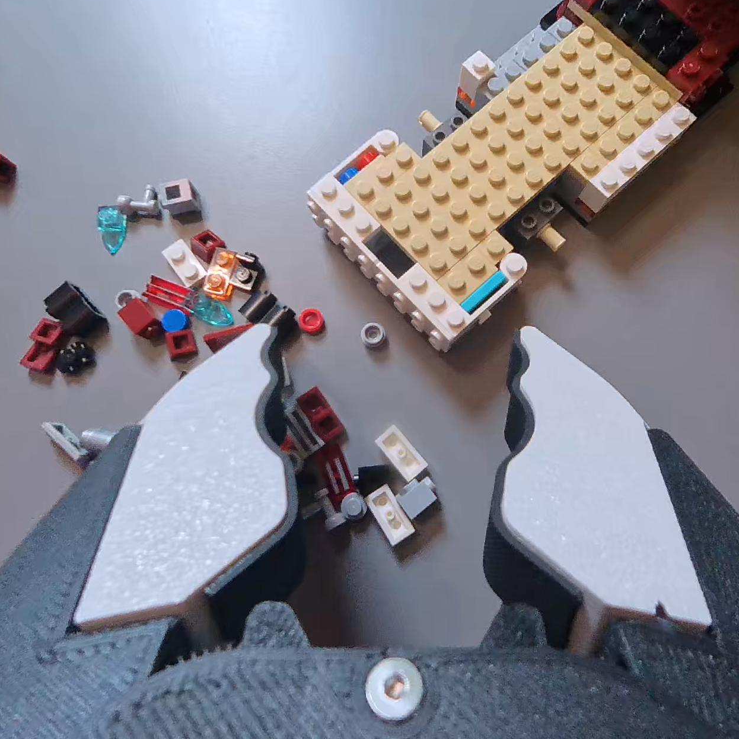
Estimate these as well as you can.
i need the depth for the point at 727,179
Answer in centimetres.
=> 15.8
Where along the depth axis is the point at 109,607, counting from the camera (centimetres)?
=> 6.3
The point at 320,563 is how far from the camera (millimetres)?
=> 147
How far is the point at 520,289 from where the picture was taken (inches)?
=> 6.2
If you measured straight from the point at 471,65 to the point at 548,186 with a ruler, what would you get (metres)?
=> 0.046
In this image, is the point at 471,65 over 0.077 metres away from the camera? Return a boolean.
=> true
